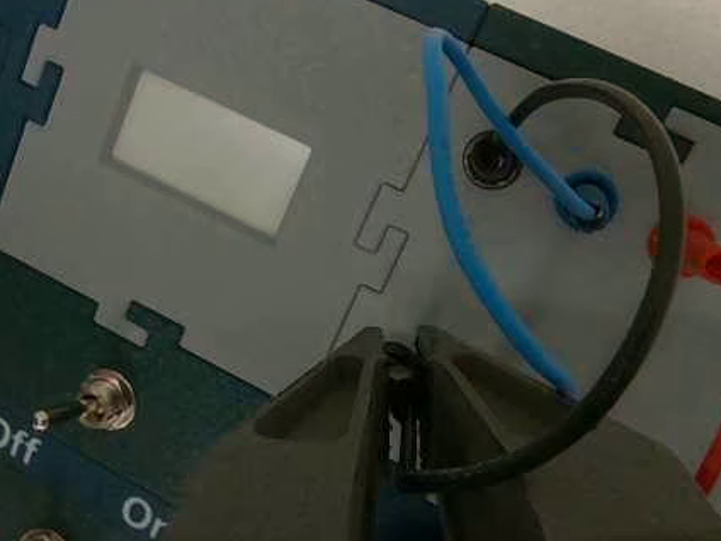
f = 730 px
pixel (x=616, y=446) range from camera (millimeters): 84
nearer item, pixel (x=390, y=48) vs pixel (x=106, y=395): pixel (x=390, y=48)
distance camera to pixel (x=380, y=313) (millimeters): 177
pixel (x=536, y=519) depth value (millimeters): 71
